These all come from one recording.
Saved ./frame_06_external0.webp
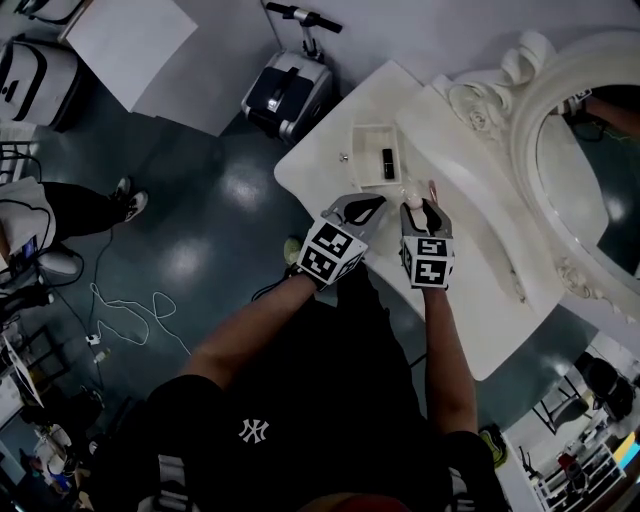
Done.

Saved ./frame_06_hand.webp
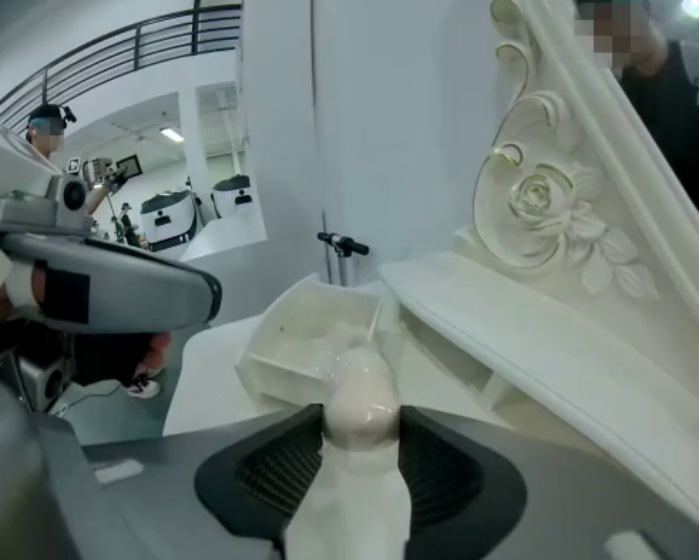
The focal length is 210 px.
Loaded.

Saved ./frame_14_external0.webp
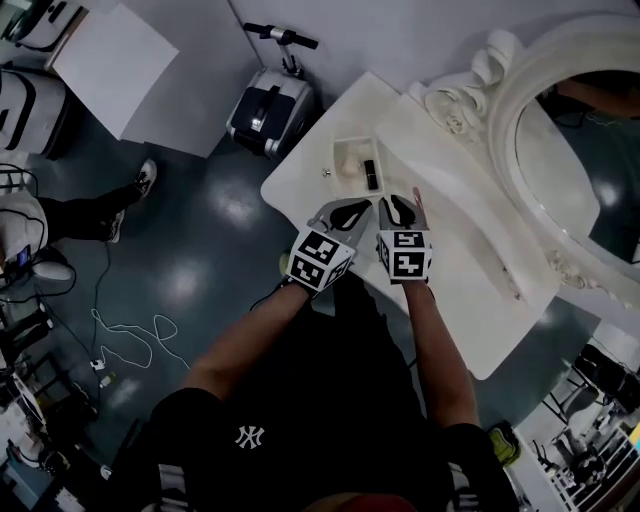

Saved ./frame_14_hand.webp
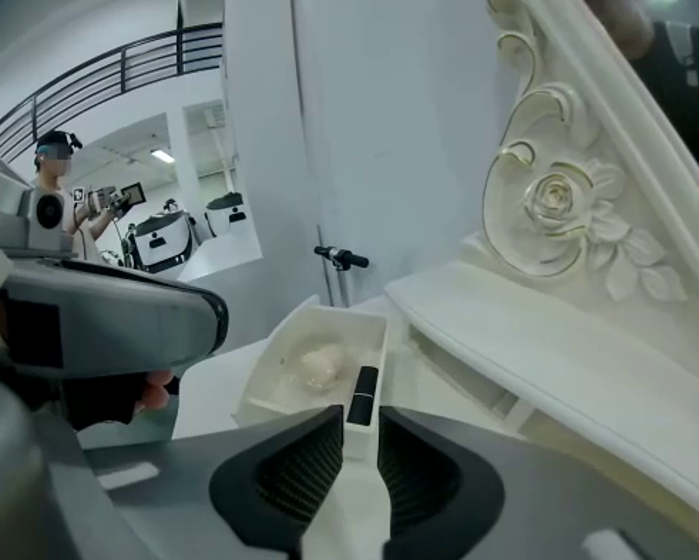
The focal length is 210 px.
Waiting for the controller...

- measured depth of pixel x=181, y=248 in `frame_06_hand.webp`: 1.84m
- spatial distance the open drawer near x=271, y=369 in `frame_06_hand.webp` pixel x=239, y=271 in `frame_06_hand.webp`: 0.79m
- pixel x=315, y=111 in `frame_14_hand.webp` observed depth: 0.61m
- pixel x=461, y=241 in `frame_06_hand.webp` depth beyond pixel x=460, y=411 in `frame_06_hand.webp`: 0.10m
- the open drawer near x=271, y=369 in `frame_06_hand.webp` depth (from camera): 0.17m
